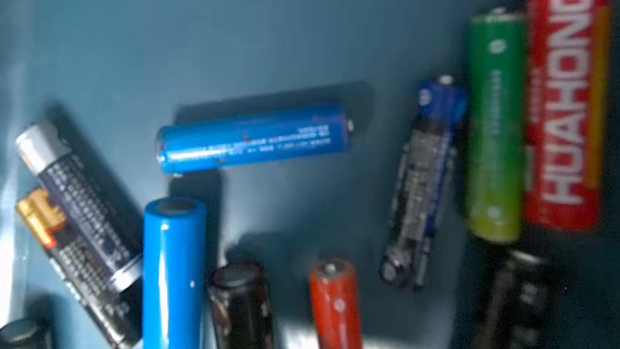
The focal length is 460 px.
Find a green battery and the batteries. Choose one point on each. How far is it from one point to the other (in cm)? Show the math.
Green battery: pixel (497, 126), depth ≈ 9.3 cm
Batteries: pixel (252, 139), depth ≈ 9.8 cm
Gap in the image plane ≈ 4.9 cm
Depth gap = 9.8 - 9.3 = 0.5 cm
Distance = √(gap in the image plane² + depth gap²) = √(4.9² + 0.5²) = 4.9 cm
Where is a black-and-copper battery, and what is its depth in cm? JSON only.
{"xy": [244, 324], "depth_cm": 10.2}
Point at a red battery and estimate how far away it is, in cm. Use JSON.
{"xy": [567, 90], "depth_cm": 8.7}
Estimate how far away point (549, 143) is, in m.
0.09
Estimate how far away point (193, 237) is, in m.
0.10
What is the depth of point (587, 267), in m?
0.10
